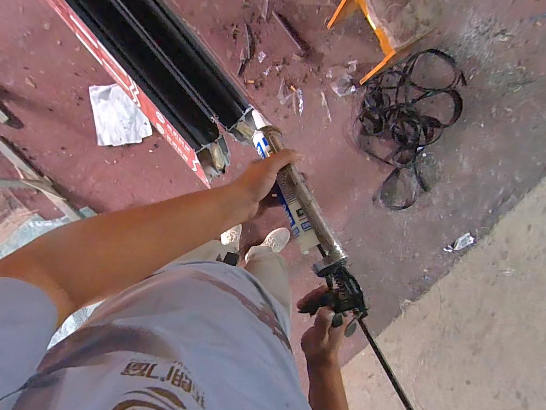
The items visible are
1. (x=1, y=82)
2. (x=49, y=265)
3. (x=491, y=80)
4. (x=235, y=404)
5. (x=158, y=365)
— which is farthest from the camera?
(x=491, y=80)

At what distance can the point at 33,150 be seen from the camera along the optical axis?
122.1cm

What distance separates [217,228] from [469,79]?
5.947 ft

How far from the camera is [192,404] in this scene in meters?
0.173

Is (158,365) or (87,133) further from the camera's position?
(87,133)

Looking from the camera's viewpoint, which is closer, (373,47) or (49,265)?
(49,265)

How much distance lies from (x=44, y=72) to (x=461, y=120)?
7.392ft

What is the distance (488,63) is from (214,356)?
204.7cm

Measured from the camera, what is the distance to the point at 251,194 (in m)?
0.352

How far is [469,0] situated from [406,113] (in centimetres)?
74.6

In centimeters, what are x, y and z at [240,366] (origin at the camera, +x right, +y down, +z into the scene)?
(-3.2, 15.8, 24.3)

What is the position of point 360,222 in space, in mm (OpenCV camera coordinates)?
(507, 103, 1436)

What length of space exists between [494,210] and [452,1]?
122.1 cm

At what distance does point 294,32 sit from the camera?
1341 millimetres

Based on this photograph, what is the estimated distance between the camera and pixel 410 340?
1486 millimetres

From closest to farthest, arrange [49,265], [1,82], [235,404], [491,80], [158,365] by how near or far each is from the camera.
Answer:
[158,365], [235,404], [49,265], [1,82], [491,80]

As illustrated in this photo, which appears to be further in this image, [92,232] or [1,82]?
[1,82]

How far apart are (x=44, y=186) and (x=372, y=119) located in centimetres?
175.4

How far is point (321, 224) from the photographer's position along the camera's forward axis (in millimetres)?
342

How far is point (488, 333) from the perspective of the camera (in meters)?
1.493

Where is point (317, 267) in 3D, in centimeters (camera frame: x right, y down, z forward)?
(6.0, 8.4, 33.5)

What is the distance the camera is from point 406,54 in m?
1.368

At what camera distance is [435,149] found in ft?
4.771
